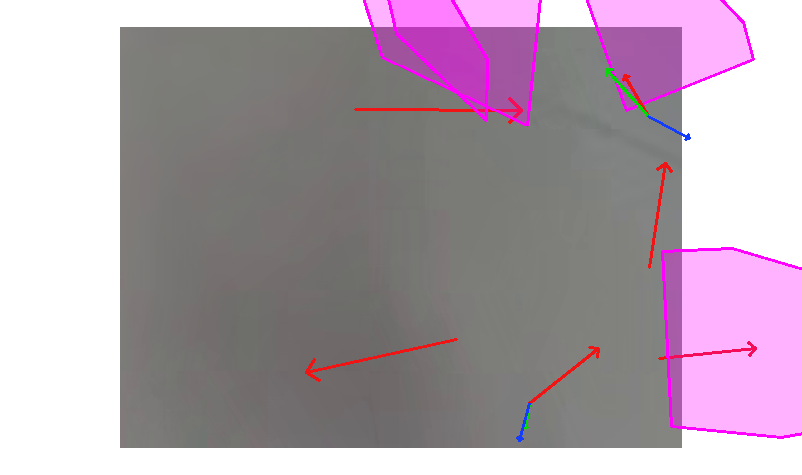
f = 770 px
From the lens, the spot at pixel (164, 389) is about 18 cm away.
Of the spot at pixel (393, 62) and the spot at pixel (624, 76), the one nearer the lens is the spot at pixel (393, 62).
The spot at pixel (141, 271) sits 19 cm from the camera.
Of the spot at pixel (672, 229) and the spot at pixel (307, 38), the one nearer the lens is the spot at pixel (307, 38).
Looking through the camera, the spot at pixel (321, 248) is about 23 cm away.
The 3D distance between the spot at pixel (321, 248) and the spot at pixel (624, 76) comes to 28 cm.
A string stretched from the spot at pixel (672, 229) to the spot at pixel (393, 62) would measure 18 cm.
